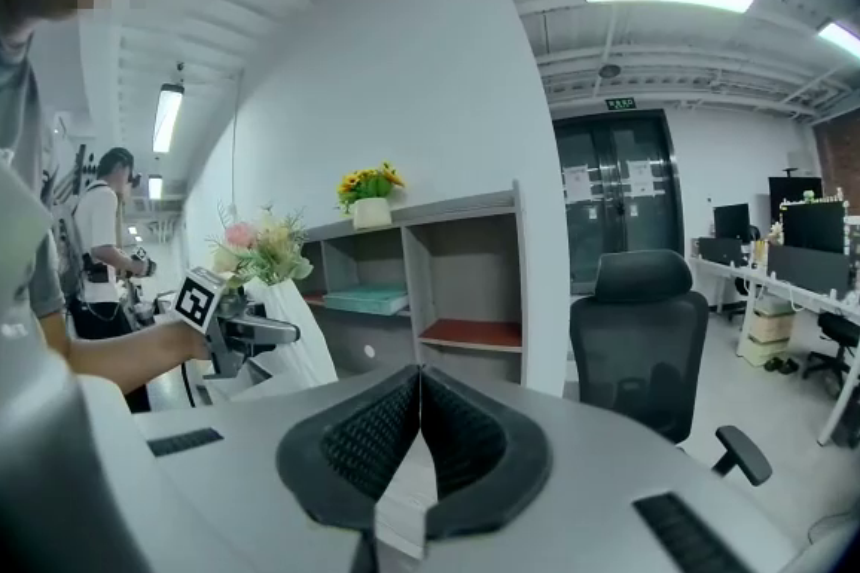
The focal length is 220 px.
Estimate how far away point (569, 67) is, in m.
1.426
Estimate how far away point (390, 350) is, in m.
0.720
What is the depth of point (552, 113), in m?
2.304
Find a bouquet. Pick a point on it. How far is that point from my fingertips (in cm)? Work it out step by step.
Where the fingertips would meet: pixel (409, 365), depth ≈ 10.7 cm
Bouquet: pixel (378, 182), depth ≈ 55.9 cm
Ahead = object depth − fingertip depth = 55.9 − 10.7 = 45.2 cm
Right of the fingertips ≈ -10.9 cm
Down from the fingertips ≈ -25.0 cm
Straight-line distance = √(ahead² + right² + down²) = √(45.2² + (-10.9)² + (-25.0)²) = 52.8 cm
